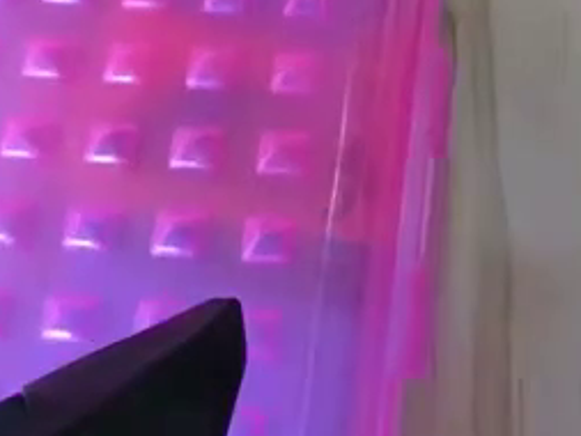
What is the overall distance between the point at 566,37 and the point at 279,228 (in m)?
0.12

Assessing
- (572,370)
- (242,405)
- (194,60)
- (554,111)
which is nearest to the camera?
(242,405)

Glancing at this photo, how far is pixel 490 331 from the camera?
18.5cm

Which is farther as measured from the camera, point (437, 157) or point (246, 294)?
point (437, 157)

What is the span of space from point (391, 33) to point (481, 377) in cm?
8.9

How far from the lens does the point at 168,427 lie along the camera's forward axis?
0.09 metres

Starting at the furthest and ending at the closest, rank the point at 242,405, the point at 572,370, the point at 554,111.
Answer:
the point at 554,111 > the point at 572,370 > the point at 242,405

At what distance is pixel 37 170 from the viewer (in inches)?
5.94

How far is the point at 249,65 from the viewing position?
14.9cm

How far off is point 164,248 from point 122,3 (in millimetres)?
52

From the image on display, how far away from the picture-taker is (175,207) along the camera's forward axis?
143mm

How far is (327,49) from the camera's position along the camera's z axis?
0.479 feet

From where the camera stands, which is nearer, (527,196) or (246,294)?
(246,294)

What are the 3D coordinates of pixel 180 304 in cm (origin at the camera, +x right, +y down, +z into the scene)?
(-1.8, 1.5, 13.7)

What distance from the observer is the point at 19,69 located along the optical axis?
0.520 feet

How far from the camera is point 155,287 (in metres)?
0.14

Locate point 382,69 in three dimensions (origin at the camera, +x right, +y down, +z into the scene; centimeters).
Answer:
(1.8, -2.9, 14.5)

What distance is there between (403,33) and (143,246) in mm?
65

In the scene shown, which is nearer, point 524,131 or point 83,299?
point 83,299

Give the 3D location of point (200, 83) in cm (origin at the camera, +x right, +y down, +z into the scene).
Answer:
(-1.6, -2.6, 15.0)

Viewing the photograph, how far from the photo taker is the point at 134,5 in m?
0.16

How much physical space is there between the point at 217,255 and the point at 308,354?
0.96 inches
